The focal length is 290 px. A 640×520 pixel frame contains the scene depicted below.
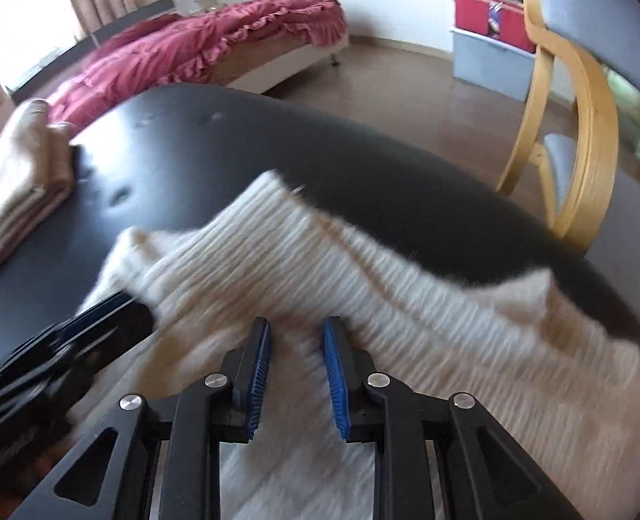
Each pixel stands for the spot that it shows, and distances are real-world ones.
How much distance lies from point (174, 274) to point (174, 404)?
0.272 ft

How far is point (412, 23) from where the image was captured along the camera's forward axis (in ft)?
4.93

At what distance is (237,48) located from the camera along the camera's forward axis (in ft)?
2.84

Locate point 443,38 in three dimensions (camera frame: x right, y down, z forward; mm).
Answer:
(946, -1579, 1458)

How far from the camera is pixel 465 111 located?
3.897 ft

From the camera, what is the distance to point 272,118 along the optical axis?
0.26 m

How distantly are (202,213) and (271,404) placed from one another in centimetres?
14.8

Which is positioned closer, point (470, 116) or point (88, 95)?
point (88, 95)

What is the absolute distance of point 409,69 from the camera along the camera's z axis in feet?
4.85

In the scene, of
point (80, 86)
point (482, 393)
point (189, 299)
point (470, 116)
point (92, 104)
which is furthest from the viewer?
point (470, 116)

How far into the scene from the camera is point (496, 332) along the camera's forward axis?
111 mm

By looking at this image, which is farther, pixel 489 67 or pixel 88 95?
pixel 489 67

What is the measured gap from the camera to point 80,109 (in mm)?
591

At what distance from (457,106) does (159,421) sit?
1.62m

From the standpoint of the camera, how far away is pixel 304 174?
0.20 m

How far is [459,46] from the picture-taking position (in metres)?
1.17

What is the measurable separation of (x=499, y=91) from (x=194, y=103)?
5.915 feet

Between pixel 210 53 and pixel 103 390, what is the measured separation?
1113 mm

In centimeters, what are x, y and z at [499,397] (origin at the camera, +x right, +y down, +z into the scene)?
(8.1, 6.1, 9.7)

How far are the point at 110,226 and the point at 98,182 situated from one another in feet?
0.36

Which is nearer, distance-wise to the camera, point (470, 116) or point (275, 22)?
point (275, 22)

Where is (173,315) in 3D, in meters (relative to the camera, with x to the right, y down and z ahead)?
(-0.071, 0.028, 0.124)

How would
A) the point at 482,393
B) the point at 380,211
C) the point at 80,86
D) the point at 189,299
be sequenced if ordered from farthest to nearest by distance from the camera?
the point at 80,86 > the point at 380,211 > the point at 189,299 > the point at 482,393
